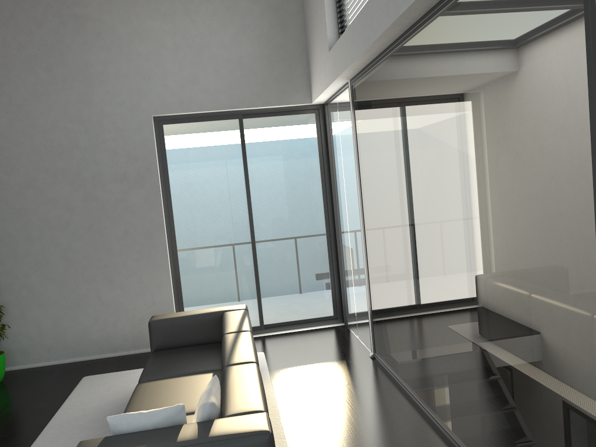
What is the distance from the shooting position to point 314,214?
6324mm

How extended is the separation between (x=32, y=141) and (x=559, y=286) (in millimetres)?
5511

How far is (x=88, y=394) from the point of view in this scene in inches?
189

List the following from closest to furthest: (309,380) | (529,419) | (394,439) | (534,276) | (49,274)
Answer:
(534,276), (529,419), (394,439), (309,380), (49,274)

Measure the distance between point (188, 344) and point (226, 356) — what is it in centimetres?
140

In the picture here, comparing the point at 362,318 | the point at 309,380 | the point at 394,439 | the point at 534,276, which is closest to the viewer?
the point at 534,276

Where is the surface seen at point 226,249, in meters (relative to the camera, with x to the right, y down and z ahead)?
(-0.85, 0.31, 6.18)

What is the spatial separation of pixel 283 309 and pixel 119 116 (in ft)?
9.70

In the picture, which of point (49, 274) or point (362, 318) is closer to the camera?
point (362, 318)

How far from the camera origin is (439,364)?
11.3 ft

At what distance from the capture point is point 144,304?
19.6 ft

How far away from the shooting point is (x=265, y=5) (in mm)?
5963

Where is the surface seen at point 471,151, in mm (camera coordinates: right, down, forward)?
(900, -374, 2683)

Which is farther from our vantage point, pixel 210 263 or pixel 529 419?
pixel 210 263

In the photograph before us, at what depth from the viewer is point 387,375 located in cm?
460

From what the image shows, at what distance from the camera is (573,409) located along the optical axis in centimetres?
207

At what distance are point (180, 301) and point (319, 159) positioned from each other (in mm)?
2376

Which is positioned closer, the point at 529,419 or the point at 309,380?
the point at 529,419

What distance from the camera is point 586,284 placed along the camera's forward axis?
1.91 m

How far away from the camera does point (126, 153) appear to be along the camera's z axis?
5844mm

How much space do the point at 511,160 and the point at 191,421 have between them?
235 centimetres

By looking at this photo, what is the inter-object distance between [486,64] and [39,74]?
500 centimetres

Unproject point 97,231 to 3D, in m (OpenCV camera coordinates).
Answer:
(-2.27, 0.09, 5.85)
